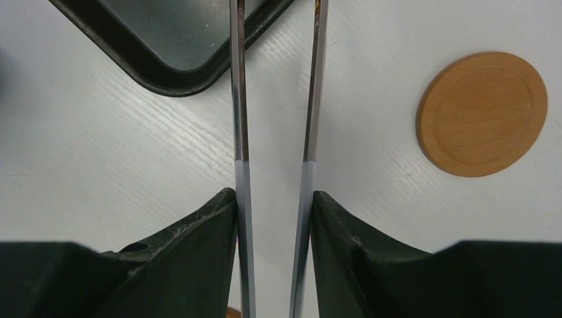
Query: Which is nearest the camera out of pixel (280, 214) and pixel (397, 22)? Return JSON.
Result: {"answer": "pixel (397, 22)"}
Query: I'd like the distance from the camera to pixel (359, 159). Give it in mm. Return JSON.
Result: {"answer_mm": 218}
Query: How far into the scene is pixel (389, 152), counting from the camera, in mm? Return JSON.
Result: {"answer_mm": 216}
